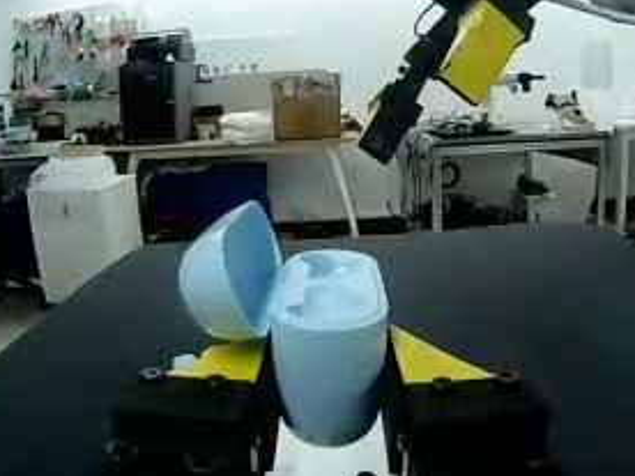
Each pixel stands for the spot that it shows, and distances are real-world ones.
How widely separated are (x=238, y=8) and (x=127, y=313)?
2868 millimetres

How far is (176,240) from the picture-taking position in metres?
2.63

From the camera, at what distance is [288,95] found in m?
2.38

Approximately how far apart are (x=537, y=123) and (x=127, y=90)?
2.31 metres

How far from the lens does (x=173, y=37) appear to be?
2623mm

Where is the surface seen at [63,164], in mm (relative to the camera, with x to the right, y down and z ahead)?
(-1175, -295, 2008)

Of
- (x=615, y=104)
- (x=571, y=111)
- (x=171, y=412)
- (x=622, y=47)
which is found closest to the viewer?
(x=171, y=412)

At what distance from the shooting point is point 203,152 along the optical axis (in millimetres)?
2512

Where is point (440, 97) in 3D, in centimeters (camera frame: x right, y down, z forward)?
(78.8, -88.3, 293.7)

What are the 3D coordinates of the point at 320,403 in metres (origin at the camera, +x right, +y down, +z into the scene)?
(0.001, 0.036, 0.102)

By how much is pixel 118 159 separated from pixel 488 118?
2125 millimetres

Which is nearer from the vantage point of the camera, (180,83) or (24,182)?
(180,83)

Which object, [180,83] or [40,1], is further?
[40,1]

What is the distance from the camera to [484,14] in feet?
0.56

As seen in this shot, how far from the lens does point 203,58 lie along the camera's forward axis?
293.2 cm

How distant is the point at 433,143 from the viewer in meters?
2.16

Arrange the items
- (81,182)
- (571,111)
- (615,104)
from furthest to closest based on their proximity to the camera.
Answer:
(615,104) > (571,111) > (81,182)

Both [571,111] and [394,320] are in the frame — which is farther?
[571,111]

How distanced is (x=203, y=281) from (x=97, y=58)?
3.42 meters

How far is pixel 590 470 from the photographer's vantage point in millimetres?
217

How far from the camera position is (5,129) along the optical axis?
2.88 meters

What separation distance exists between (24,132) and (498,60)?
3386 millimetres

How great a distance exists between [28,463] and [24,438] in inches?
1.13
